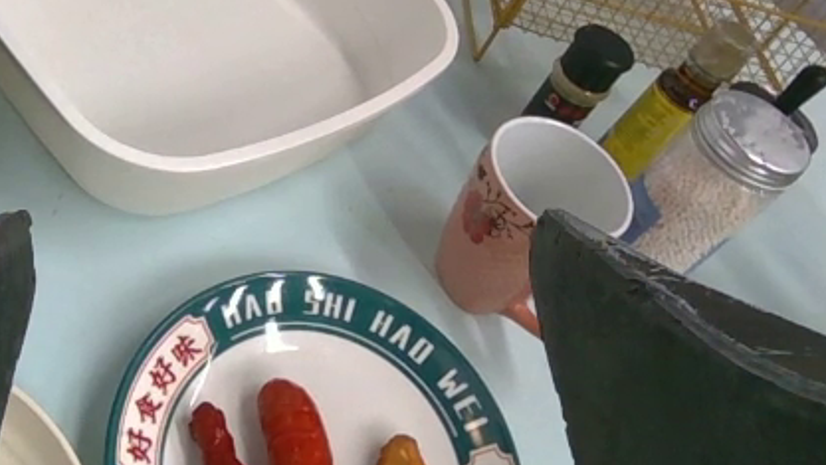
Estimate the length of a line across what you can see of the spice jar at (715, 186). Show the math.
Actual size: about 5.5 cm
Endpoints: (669, 146), (751, 218)
Size in the image = sqrt((751 - 669)^2 + (218 - 146)^2) = 109 px
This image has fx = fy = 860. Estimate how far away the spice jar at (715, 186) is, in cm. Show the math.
Depth = focal length * actual size / size in the image = 860 * 5.5 / 109 = 43.4 cm
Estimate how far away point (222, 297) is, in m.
0.433
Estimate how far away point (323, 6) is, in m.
0.623
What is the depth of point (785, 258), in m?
0.614
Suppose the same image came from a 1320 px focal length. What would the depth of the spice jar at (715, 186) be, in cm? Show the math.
Depth = focal length * actual size / size in the image = 1320 * 5.5 / 109 = 66.6 cm
